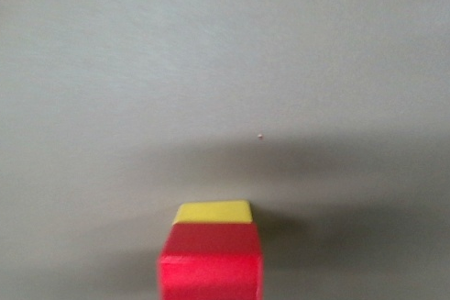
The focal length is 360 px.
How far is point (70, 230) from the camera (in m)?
0.272
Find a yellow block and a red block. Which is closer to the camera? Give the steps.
Yellow block: pixel (211, 212), depth ≈ 24.1 cm
Red block: pixel (211, 283), depth ≈ 17.2 cm
Comparison: 17.2 < 24.1
Closer: red block
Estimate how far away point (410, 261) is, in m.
0.267
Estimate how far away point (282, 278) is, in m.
0.275
